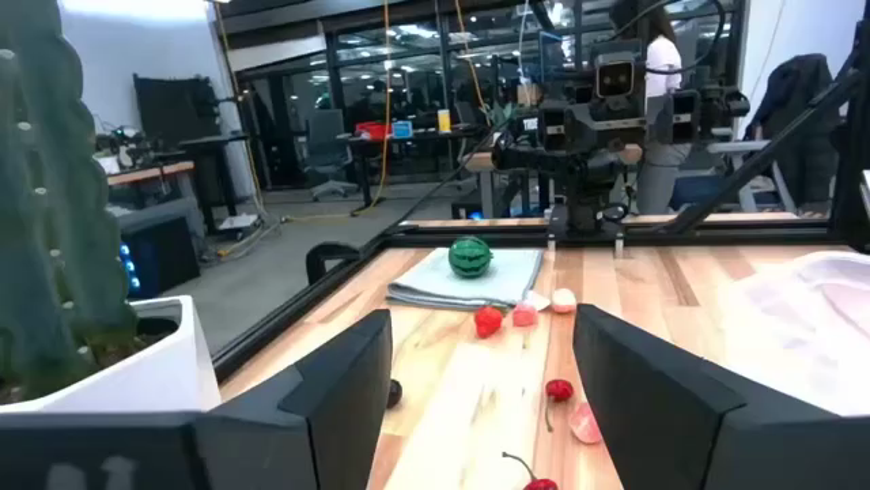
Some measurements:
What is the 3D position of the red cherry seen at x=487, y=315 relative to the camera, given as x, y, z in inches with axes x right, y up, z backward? (2.1, -2.9, -19.7)
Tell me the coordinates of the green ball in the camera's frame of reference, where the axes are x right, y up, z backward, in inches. (1.7, -0.4, -24.4)
